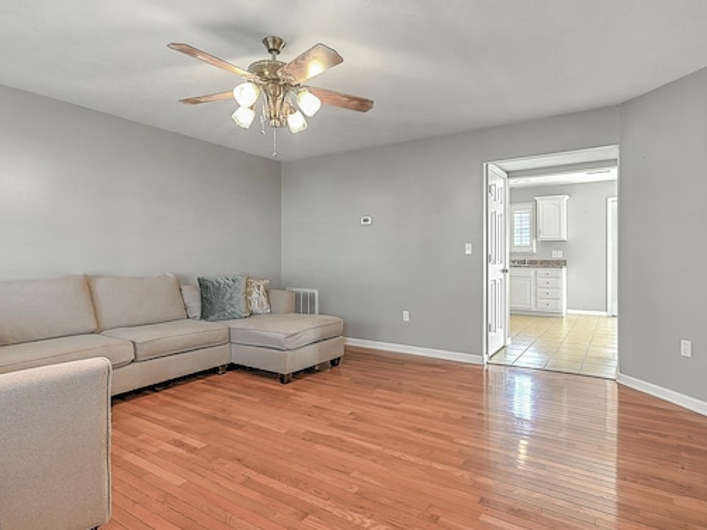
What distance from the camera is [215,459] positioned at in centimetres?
236

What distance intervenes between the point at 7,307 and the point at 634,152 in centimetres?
503

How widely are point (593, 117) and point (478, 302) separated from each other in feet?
6.73

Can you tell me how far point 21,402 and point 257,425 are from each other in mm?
1611

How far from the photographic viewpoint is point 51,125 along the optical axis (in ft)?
11.9

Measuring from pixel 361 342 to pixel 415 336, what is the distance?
75 cm

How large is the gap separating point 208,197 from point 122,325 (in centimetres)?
177

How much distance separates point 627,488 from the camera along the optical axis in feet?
6.35

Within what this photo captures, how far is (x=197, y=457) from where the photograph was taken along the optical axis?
2379 millimetres

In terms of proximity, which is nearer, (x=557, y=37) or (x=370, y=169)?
(x=557, y=37)

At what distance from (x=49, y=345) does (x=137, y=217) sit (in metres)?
1.57

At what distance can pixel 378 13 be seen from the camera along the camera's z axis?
217cm

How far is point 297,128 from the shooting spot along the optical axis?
2.63m

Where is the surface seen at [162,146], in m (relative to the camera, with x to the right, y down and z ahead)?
(-1.99, -1.24, 4.43)

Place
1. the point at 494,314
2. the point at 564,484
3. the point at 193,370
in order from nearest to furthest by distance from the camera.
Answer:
the point at 564,484, the point at 193,370, the point at 494,314

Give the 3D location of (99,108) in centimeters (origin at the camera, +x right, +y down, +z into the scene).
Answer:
(-229, -142, 385)

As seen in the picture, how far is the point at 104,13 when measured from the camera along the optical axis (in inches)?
89.9

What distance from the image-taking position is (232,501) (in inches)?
76.9

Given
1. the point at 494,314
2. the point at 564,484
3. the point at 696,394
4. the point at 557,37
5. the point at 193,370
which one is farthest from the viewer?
the point at 494,314

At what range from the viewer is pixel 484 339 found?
4.23 m

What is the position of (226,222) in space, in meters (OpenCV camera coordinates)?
(-1.53, -0.52, 5.12)

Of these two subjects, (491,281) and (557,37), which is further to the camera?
(491,281)

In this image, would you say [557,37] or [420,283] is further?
[420,283]
